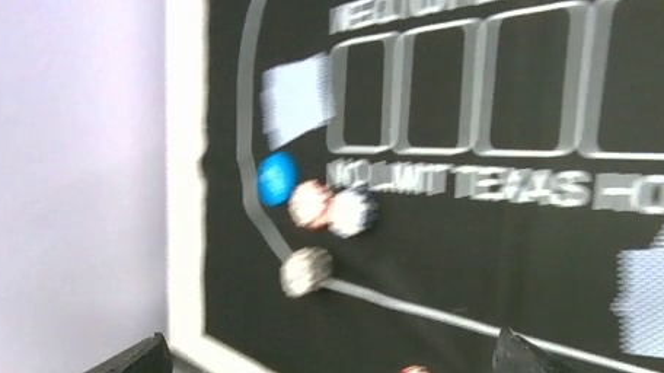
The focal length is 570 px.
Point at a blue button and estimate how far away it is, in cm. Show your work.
Pixel: (278, 174)
Edges: (278, 152), (278, 204)
Size in pixels = 204 − 152 = 52 px
Actual size ≈ 5.3 cm
Distance from the camera = focal length × actual size ÷ size in pixels = 570 × 5.3 ÷ 52 = 58.1 cm
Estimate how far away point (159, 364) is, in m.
0.140
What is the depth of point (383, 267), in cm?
49.1
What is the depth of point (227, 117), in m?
0.651
